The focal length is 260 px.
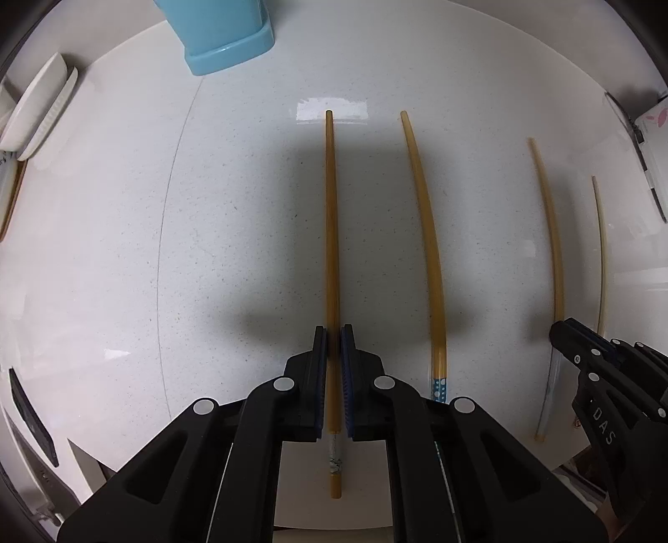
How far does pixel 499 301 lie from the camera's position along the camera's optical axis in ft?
0.42

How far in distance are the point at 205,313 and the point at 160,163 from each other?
0.361ft

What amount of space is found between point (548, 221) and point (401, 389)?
166 millimetres

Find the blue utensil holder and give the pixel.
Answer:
(221, 37)

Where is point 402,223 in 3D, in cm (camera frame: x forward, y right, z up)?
(13.2, 3.8, 2.7)

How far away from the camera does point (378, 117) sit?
13.9 centimetres

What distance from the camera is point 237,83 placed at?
0.14 metres

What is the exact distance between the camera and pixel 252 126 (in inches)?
5.44

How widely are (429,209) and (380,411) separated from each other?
0.11 m

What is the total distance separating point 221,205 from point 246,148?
0.04m

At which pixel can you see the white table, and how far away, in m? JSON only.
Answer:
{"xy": [125, 250], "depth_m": 0.131}

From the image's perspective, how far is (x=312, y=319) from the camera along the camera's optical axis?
0.13m

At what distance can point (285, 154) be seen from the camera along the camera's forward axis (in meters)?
0.14

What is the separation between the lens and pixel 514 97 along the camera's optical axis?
0.14 m

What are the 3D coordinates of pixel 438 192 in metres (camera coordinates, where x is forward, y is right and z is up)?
(0.134, 0.061, 0.047)

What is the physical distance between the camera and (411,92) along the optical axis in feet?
0.46
